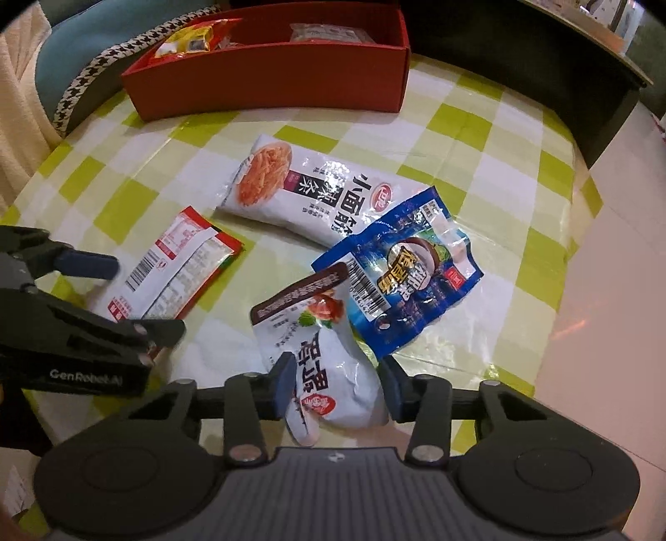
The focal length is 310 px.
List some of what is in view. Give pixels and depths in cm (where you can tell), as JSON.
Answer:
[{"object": "brown top band", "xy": [300, 294]}, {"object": "red box", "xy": [271, 75], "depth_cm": 22.4}, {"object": "white noodle-snack bag", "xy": [308, 196], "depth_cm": 19.1}, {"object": "blue packet", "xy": [408, 275], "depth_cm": 17.0}]

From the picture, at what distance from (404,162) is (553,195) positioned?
138 mm

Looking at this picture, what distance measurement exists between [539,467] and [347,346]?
11.6cm

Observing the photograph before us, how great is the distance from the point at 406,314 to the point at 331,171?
10.4cm

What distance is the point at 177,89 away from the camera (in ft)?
0.760

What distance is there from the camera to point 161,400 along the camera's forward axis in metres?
0.077

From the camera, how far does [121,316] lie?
18.0 centimetres

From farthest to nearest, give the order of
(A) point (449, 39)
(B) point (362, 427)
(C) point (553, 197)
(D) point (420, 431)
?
(A) point (449, 39), (C) point (553, 197), (B) point (362, 427), (D) point (420, 431)

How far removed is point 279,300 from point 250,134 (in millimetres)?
164

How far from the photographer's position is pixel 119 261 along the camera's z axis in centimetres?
20.2

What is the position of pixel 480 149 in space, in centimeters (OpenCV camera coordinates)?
(12.9, -12.4, 23.2)

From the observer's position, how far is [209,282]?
0.191 m

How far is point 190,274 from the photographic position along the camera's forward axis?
0.188 m

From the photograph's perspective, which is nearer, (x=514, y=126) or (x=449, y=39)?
(x=514, y=126)

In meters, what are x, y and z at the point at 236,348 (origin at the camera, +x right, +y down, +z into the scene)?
(-0.059, 0.035, 0.177)

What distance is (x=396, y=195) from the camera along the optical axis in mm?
196

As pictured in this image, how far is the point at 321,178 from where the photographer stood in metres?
0.193

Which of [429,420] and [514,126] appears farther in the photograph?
[514,126]
